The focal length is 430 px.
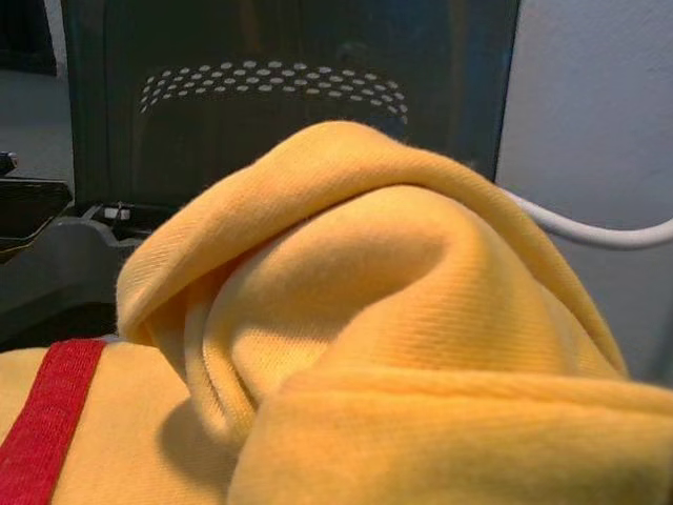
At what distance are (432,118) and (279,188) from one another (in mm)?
309

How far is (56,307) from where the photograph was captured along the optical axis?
41.5 cm

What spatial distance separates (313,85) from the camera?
1.197ft

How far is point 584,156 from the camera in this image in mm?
465

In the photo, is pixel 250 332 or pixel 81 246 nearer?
pixel 250 332

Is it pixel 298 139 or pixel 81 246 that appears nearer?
pixel 298 139

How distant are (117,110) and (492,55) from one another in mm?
347

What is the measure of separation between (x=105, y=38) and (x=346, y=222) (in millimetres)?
443

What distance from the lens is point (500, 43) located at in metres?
0.325

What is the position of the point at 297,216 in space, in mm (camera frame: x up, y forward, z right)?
(5, 65, -6)

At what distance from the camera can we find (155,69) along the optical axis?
0.394 meters

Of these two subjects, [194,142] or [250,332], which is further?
[194,142]

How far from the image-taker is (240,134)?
15.44 inches

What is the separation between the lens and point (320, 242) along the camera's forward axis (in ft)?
0.203

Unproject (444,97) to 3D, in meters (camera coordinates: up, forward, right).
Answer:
(0.120, 0.341, 0.086)

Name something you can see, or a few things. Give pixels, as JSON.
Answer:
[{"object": "yellow garment", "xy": [347, 317]}]

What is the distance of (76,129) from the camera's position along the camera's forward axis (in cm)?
43.3

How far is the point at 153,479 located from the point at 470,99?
32.7 centimetres
